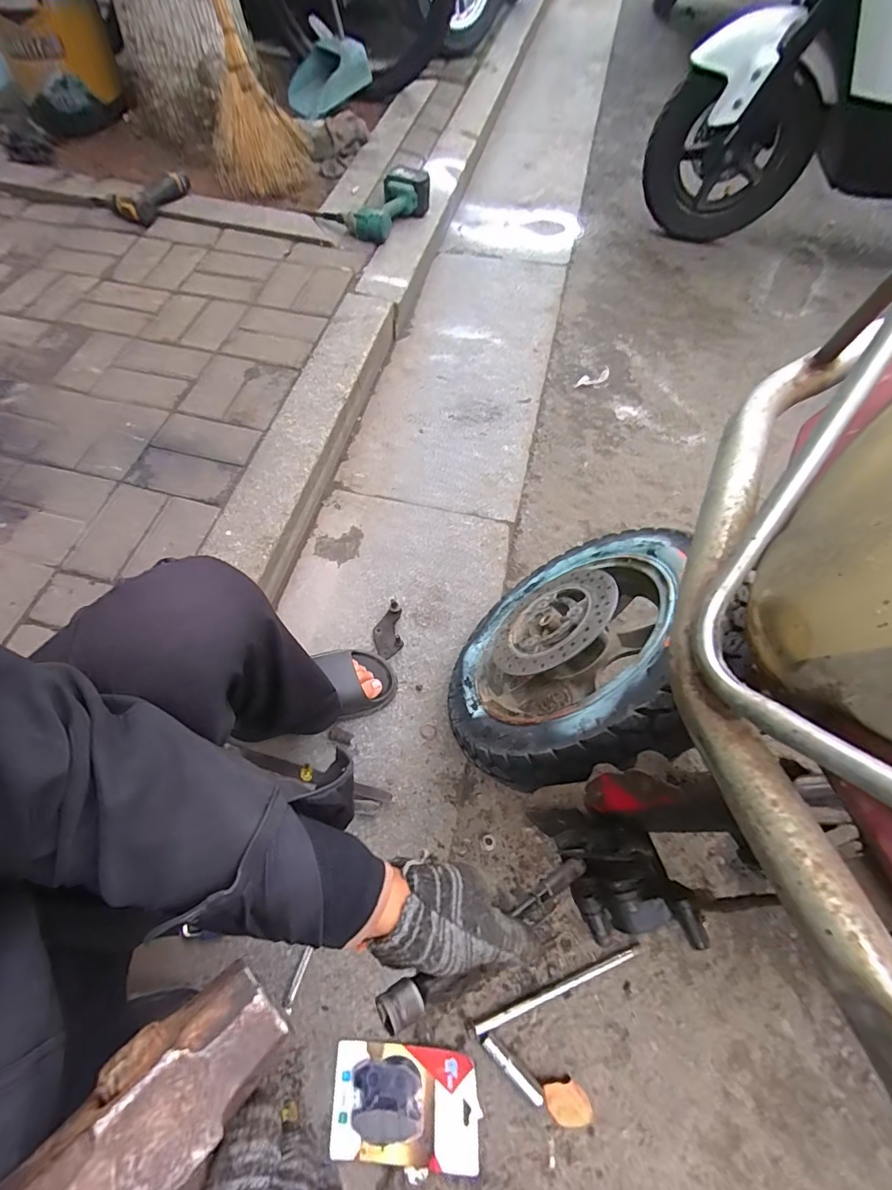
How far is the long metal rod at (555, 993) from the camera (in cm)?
60.6
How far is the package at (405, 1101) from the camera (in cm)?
55.8
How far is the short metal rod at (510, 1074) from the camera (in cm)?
56.4
